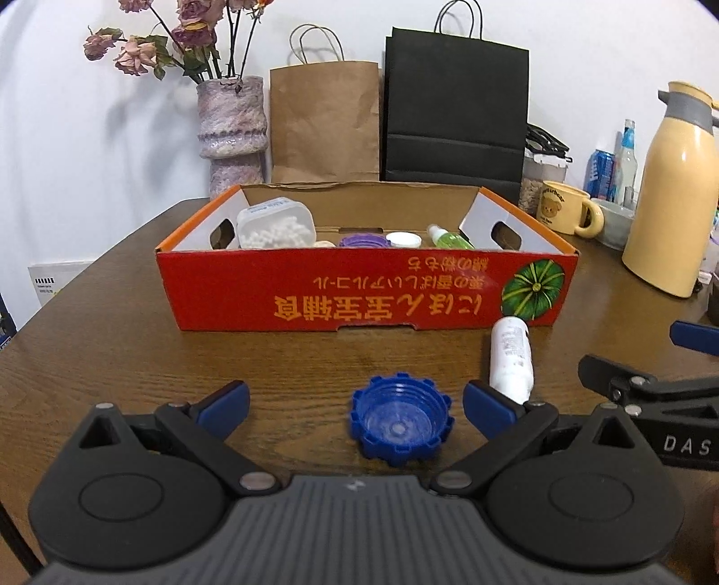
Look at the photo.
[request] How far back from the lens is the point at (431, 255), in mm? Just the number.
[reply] 223
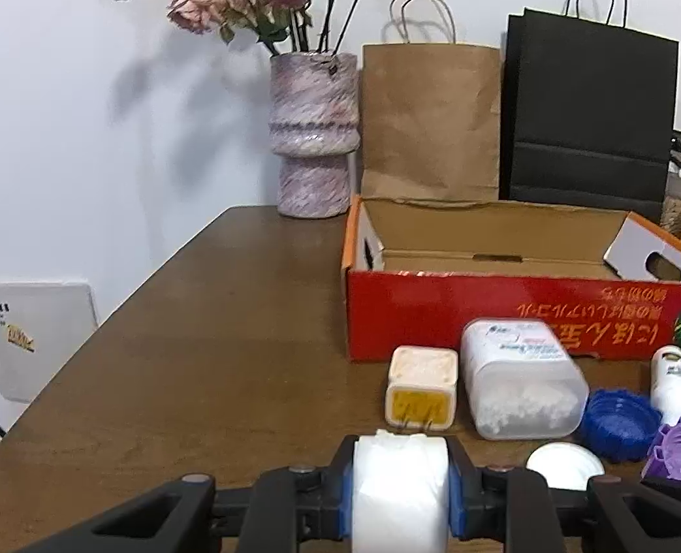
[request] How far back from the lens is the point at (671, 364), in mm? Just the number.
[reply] 280
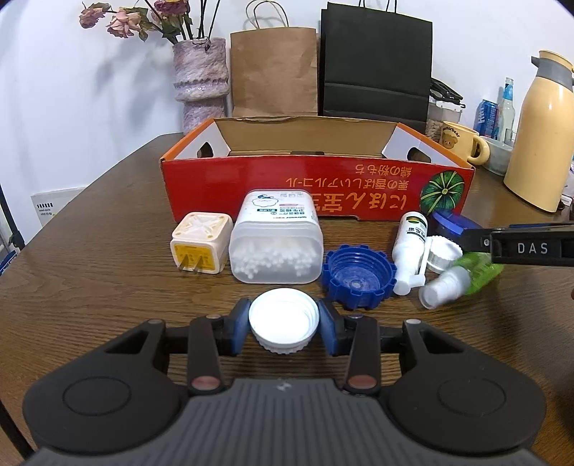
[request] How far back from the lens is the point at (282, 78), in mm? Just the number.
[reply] 545
